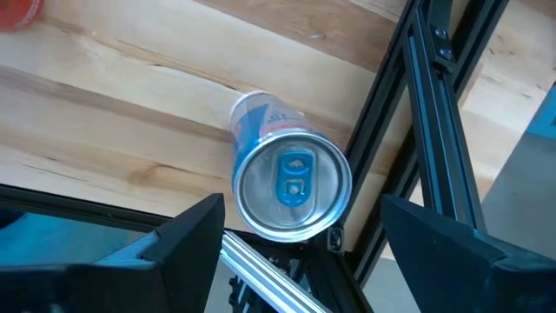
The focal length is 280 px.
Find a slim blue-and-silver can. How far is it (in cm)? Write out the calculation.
Pixel: (292, 173)
Edges: (233, 167), (347, 166)
Size in pixels = √((347 - 233)² + (167 - 166)²) = 114 px
Physical size ≈ 5.0 cm
Distance = focal length · physical size / size in pixels = 280 · 5.0 / 114 = 12.3 cm
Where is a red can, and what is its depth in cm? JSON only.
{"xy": [20, 16], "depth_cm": 19.4}
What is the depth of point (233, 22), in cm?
22.0
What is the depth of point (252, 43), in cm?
22.8
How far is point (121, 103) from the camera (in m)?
0.228
